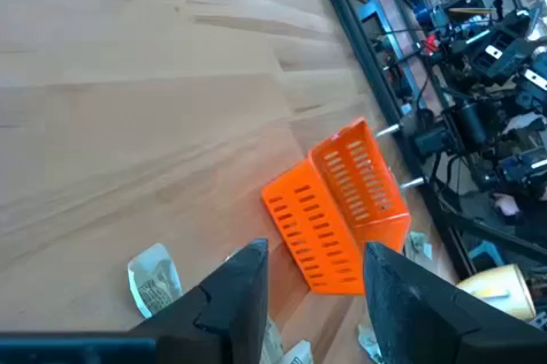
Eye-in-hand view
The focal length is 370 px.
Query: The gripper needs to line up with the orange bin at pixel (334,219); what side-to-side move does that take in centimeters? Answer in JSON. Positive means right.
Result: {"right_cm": 2.0}
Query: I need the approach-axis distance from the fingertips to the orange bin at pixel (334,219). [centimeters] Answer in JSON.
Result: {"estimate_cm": 12.6}
